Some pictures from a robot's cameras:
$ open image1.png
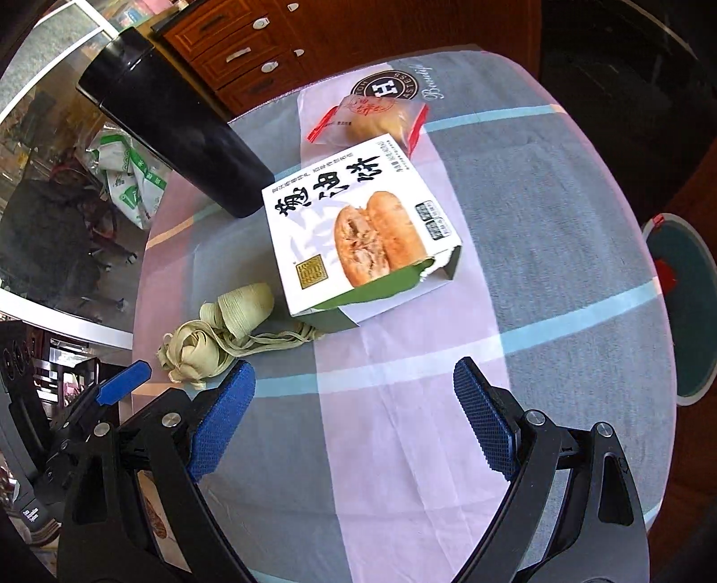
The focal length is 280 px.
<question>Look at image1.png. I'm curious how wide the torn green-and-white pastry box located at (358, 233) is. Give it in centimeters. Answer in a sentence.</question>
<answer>The real width of the torn green-and-white pastry box located at (358, 233) is roughly 9.4 cm.</answer>
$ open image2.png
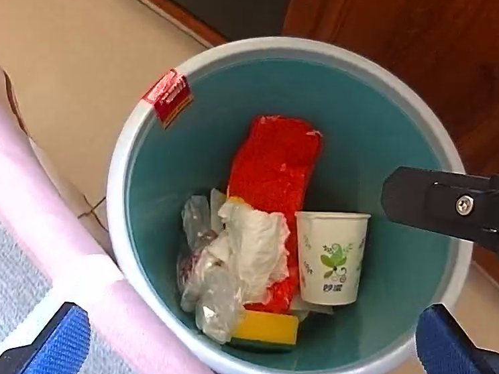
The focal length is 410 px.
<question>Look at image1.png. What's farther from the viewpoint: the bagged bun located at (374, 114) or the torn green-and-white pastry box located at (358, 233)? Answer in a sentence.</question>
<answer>Of the bagged bun located at (374, 114) and the torn green-and-white pastry box located at (358, 233), the one with the larger depth is the bagged bun.</answer>
